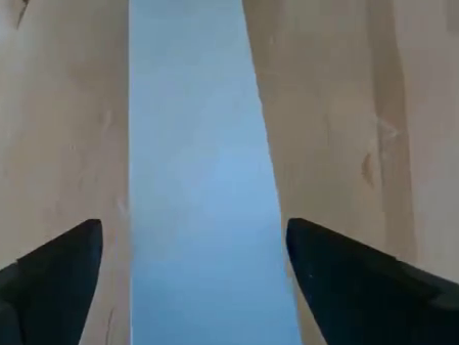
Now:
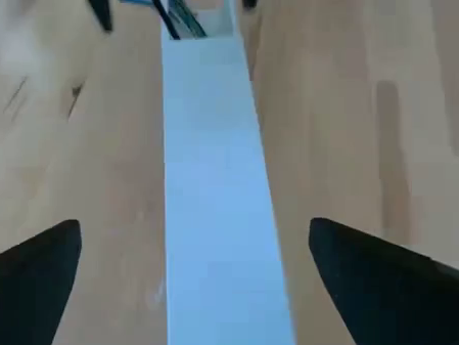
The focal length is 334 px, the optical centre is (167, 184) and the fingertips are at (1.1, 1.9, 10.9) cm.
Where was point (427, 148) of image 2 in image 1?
[422, 36]
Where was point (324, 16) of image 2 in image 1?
out of view
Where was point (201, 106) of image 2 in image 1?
out of view
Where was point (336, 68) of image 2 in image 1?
out of view
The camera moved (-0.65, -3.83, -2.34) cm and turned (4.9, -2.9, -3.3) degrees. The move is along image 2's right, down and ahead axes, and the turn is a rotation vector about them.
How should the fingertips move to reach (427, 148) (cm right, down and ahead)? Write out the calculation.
Same point in image 1: (422, 36)
Lens distortion: small
Without the rotation = (422, 36) rotated by (-4.9, 2.9, 3.3) degrees = (448, 79)
Parallax in y = 79 - 148 = -69 px
Pixels from centre = 79 - 184 = -105 px
Depth = (focal length × move down - pixels from centre × move ahead) / parallax = (334 × (-3.83) - (-105) × (-2.34)) / (-69) = (-1279.22 - 245.7) / (-69) = -1524.92 / (-69) = 22.1 cm
Right of the camera ≈ 17.4 cm
Down from the camera ≈ -2.4 cm
From the fingertips = (right, down, depth) - fingertips = (17.4, -2.4, 22.1) - (1.1, 1.9, 10.9) = (16.3, -4.3, 11.2) cm
Between the fingers? no
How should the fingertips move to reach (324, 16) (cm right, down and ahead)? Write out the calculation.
Same point in image 1: out of view, so can't triangulate
Estimated depth ≈ 27.9 cm
Right of the camera ≈ 13.3 cm
Down from the camera ≈ -14.2 cm
From the fingertips = (right, down, depth) - fingertips = (13.3, -14.2, 27.9) - (1.1, 1.9, 10.9) = (12.2, -16.1, 17.0) cm
Between the fingers? no
